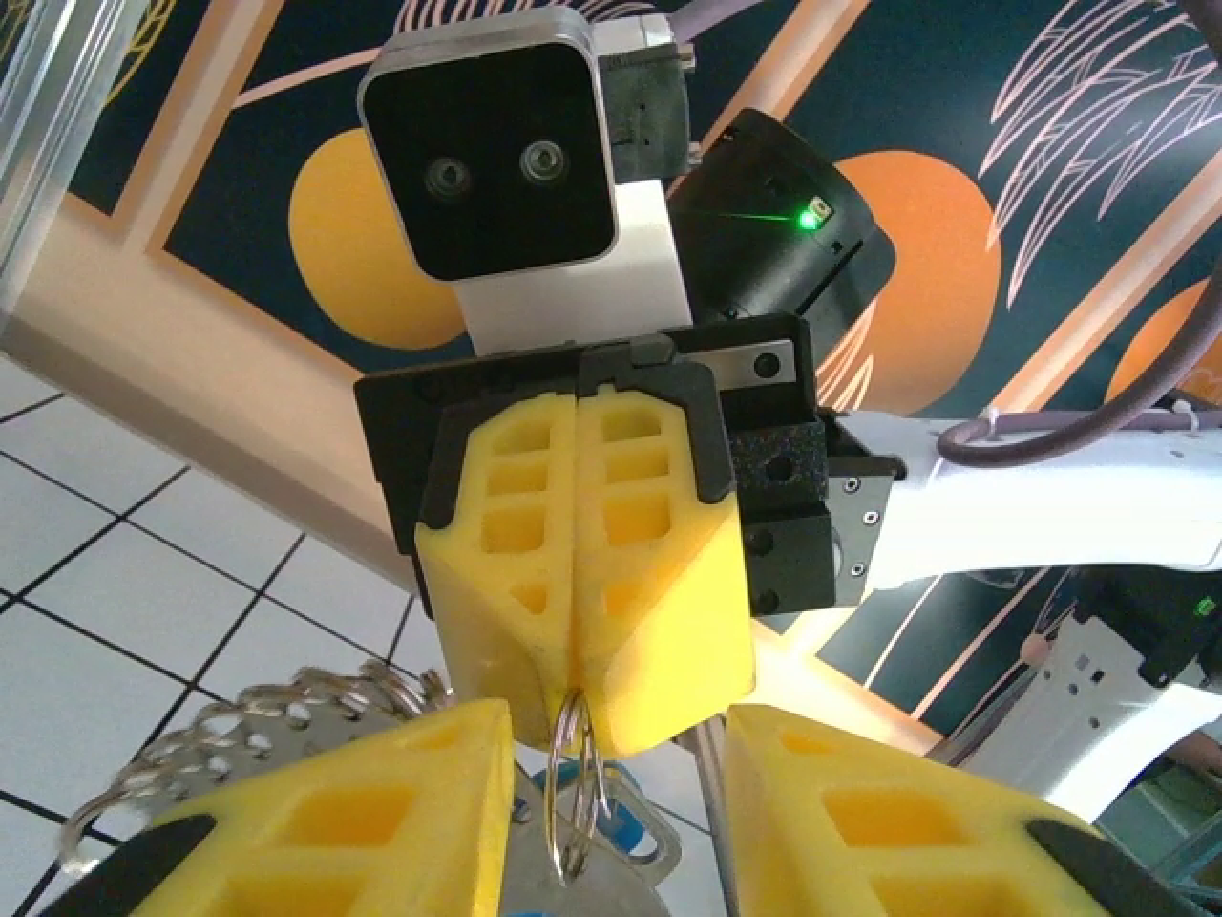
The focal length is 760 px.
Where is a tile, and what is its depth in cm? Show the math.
Position in the image: (134, 591)
Opposite edges: (73, 560), (222, 634)
Size in pixels = √((222 - 73)² + (634 - 560)²) = 166 px
True size ≈ 9.4 cm
Depth = focal length × true size / size in pixels = 760 × 9.4 / 166 = 43.0 cm
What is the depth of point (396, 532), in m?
0.175
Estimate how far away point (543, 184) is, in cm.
14.4
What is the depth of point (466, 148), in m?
0.139
